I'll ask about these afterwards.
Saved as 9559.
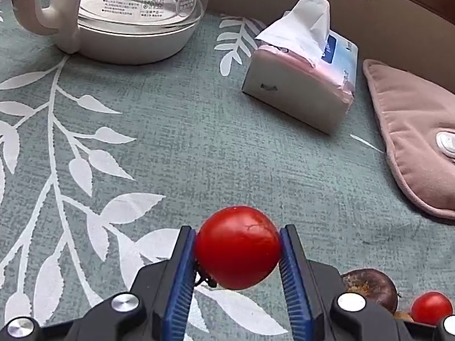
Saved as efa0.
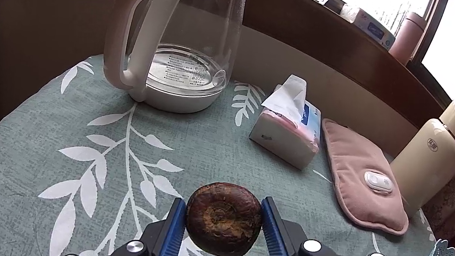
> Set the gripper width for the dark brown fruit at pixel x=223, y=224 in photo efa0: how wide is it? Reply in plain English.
Side to side, the width of the dark brown fruit at pixel x=223, y=224 in photo efa0 is about 3.9 cm.
